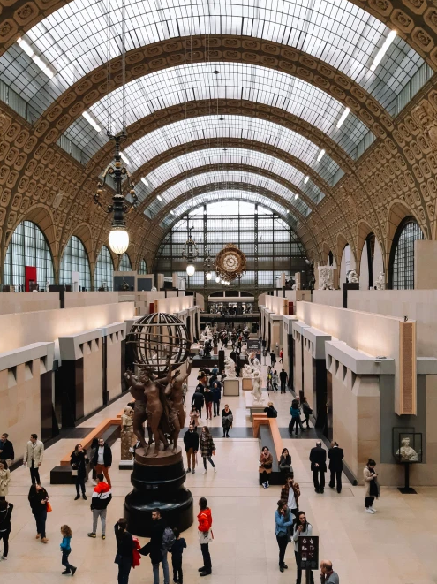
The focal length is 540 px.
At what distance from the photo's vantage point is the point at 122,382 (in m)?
24.3

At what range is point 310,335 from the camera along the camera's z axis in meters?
18.9

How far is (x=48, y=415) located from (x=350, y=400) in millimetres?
8749

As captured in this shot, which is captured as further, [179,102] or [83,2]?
[179,102]

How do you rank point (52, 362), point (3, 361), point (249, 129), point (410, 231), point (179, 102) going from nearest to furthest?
point (3, 361) < point (52, 362) < point (410, 231) < point (179, 102) < point (249, 129)

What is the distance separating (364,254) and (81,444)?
102 feet

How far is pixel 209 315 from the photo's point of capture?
56865mm

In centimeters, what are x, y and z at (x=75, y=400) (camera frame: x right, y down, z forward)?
(-458, 348, 1733)

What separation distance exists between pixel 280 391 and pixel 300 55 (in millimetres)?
16936

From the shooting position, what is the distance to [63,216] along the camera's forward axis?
3612 centimetres

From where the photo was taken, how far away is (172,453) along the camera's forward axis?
32.7 ft

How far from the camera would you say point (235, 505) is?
10831mm

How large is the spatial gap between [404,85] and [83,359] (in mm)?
17839

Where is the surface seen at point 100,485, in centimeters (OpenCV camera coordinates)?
(-197, 323, 901)

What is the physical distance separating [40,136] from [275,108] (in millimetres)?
16278

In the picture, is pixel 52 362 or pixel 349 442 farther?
pixel 52 362

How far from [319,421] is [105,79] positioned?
21.4 m

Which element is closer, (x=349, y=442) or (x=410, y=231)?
(x=349, y=442)

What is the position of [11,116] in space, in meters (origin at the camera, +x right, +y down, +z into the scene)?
(-9.43, -7.99, 24.84)

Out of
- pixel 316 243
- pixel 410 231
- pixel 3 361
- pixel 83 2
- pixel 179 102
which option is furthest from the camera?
pixel 316 243

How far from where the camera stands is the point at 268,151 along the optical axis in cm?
4589

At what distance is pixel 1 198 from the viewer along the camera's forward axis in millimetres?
27455

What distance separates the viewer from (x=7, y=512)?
27.0 feet
